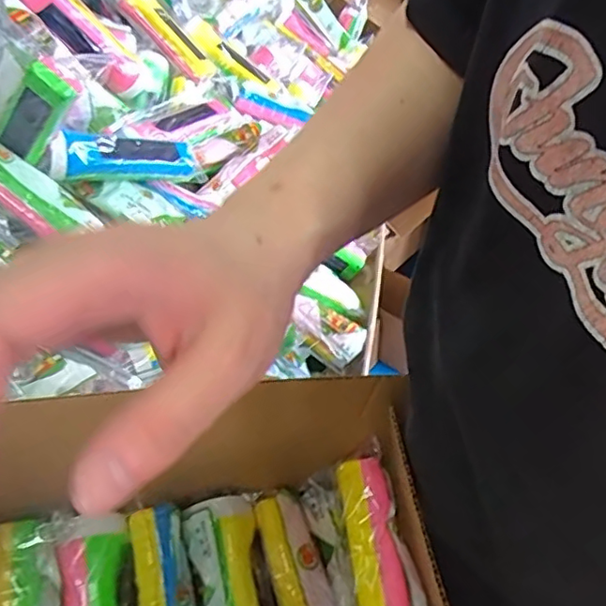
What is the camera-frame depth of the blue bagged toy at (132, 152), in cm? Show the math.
Edge pixels: (48, 156), (195, 158)
Real size parallel to the image plane ≈ 15.6 cm
Size in pixels = √((195 - 48)² + (158 - 156)²) = 147 px
Focal length ≈ 590 px
Distance = focal length · real size / size in pixels = 590 · 15.6 / 147 = 62.6 cm
